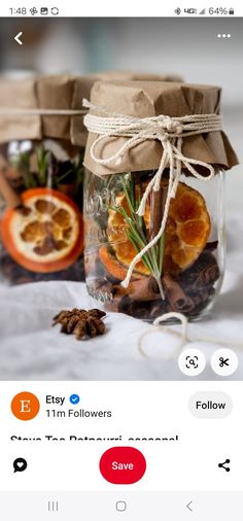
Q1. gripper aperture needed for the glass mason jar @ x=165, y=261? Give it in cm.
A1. 9.5 cm

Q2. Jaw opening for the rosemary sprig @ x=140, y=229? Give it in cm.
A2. 2.0 cm

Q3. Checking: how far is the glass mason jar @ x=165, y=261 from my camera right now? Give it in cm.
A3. 67.8 cm

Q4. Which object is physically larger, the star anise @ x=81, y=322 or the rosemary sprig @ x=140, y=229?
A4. the rosemary sprig

